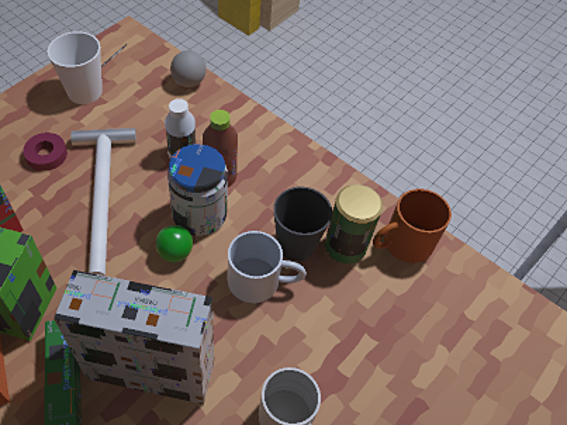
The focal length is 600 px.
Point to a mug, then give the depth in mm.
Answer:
(421, 216), 976 mm

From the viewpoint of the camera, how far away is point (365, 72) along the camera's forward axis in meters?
2.485

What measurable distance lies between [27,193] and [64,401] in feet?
1.248

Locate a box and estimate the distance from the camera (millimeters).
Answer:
(61,401), 746 millimeters

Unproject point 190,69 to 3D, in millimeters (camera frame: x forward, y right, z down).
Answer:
(1085, -168, -258)

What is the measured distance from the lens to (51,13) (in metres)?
2.560

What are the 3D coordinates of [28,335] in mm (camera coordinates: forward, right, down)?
(815, -356, 173)

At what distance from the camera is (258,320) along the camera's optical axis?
0.877 metres

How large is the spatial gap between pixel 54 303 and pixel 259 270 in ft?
1.014

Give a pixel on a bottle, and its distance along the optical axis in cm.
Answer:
(179, 127), 96.0 cm

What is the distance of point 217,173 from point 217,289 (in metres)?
0.175

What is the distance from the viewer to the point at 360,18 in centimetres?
267.8

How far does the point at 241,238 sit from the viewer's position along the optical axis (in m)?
0.871

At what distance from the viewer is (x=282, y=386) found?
0.804 m

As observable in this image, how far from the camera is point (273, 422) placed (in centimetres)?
72.8

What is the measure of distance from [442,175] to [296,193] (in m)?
1.414

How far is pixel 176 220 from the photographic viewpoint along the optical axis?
3.065ft
